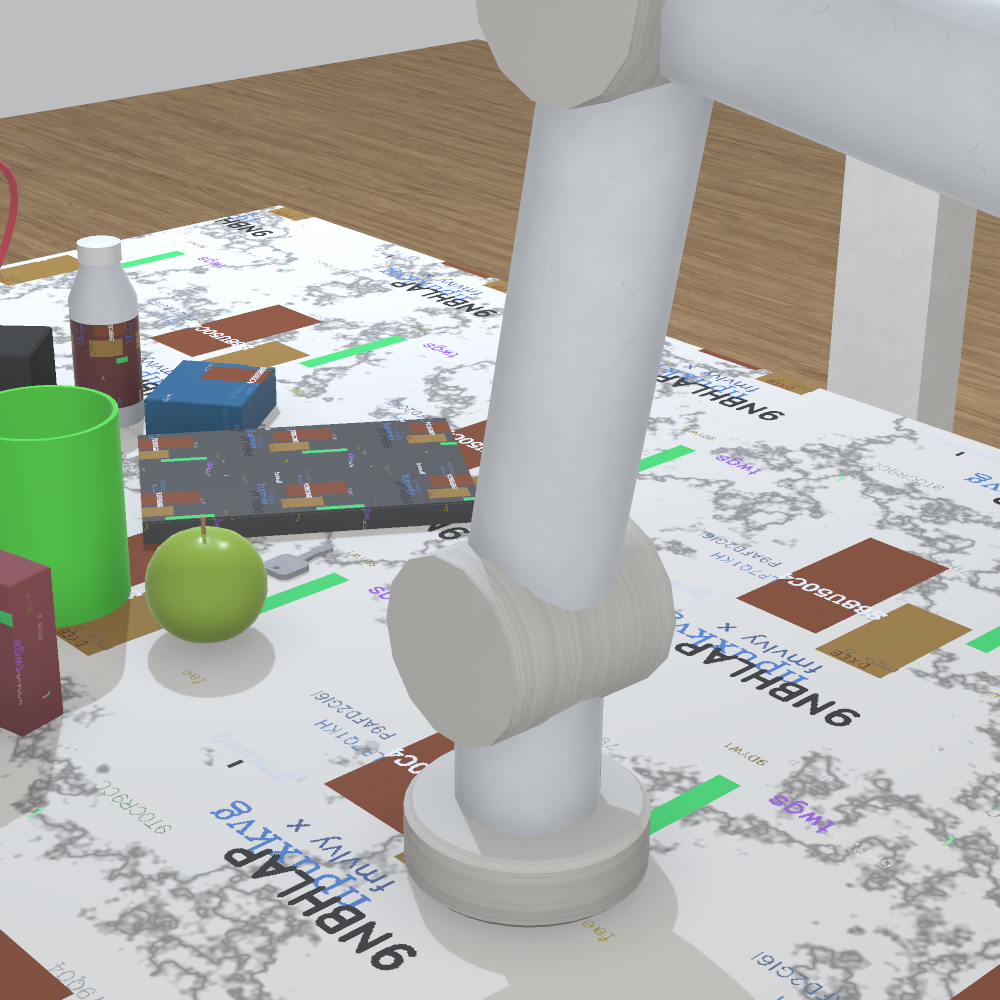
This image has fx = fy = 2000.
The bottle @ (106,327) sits 1386 mm from the camera.
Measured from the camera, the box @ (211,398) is 1390 mm away.
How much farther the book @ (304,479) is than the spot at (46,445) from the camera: 206 mm.
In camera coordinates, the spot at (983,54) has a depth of 591 mm.
